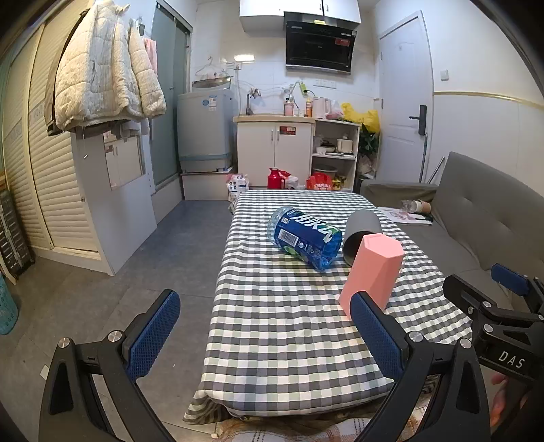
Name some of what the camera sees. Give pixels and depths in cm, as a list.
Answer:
- blue labelled bottle (304, 238): 29.8 cm

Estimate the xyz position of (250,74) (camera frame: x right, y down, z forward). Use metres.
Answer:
(-0.147, -1.723, 1.810)

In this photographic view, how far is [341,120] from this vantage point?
176.0 cm

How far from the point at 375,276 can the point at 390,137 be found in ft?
6.94

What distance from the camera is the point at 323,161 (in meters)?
2.05

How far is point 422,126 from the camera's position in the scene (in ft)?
3.62

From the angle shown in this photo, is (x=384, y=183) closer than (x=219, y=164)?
Yes

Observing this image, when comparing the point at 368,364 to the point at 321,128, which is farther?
the point at 321,128

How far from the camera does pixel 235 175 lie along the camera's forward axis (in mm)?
1877

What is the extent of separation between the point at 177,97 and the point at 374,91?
2.13 metres

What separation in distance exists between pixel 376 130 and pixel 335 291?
7.154 feet

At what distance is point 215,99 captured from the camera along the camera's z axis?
1534 mm

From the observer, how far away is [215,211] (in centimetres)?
177.4

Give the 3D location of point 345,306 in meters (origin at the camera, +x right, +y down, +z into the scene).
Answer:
(0.102, 0.092, 0.236)

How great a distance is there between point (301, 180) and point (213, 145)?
0.90 meters

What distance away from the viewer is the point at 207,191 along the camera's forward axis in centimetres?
198.3

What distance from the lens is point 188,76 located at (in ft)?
5.78

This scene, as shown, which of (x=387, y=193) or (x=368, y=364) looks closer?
(x=368, y=364)
